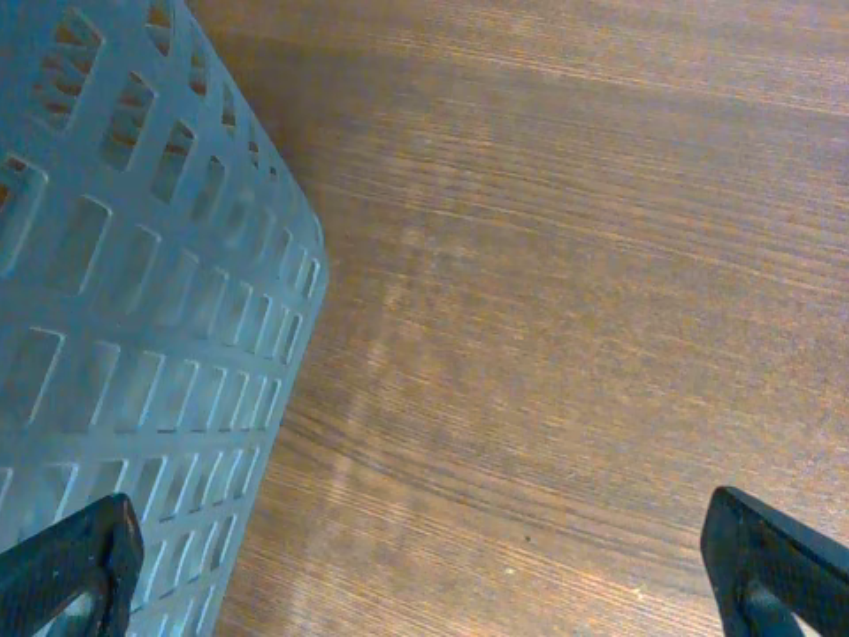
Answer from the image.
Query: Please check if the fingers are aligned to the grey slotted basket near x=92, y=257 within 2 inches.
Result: no
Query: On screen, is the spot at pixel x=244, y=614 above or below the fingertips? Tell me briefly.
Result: In the camera image, the spot at pixel x=244, y=614 is below the fingertips.
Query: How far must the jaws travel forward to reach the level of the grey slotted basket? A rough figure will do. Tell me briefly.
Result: Looks like 3 inches.
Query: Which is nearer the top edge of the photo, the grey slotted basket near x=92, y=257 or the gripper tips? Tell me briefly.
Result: The grey slotted basket near x=92, y=257 is closer to the top edge than the gripper tips.
